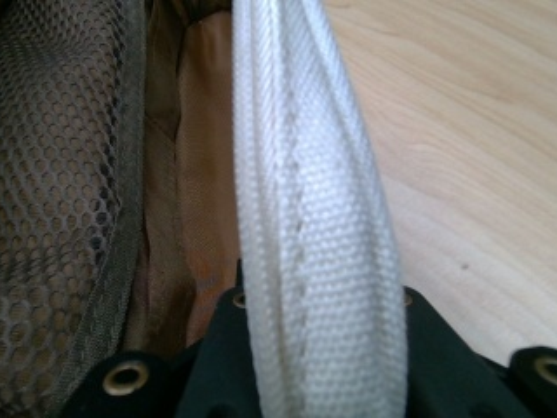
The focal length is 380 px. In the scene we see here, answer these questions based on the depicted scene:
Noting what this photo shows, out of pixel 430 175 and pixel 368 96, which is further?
pixel 368 96

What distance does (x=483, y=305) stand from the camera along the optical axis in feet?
0.686

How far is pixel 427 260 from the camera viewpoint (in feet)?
0.742

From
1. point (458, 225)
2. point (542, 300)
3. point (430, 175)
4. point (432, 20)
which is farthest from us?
point (432, 20)

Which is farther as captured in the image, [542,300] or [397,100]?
[397,100]

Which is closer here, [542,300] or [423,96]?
[542,300]

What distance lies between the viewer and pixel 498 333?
0.201 m

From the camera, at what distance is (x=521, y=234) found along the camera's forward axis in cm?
22.6

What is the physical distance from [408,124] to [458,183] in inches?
2.33

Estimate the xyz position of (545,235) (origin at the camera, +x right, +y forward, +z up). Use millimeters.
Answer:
(155, 224, -16)

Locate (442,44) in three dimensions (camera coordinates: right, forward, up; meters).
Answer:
(0.136, 0.317, 0.137)

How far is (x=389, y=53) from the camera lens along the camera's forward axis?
321 mm

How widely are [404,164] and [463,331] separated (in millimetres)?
113

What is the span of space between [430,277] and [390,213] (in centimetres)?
4.7

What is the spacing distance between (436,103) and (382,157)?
0.212ft

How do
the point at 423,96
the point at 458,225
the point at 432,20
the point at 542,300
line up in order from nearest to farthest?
1. the point at 542,300
2. the point at 458,225
3. the point at 423,96
4. the point at 432,20

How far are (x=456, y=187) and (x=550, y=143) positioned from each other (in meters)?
0.071

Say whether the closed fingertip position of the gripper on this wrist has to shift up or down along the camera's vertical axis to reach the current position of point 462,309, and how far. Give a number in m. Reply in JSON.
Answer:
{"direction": "down", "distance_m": 0.048}

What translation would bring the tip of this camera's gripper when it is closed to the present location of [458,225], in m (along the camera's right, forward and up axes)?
(0.105, 0.122, -0.004)

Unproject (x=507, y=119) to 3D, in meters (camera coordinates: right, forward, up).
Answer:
(0.161, 0.269, 0.063)

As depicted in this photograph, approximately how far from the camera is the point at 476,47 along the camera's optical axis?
1.017 feet

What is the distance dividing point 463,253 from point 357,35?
217 millimetres

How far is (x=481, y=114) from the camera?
0.275 m

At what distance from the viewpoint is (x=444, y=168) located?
0.257 m

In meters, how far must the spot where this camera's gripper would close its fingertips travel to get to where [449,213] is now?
0.163

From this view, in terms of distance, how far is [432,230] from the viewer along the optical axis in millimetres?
235
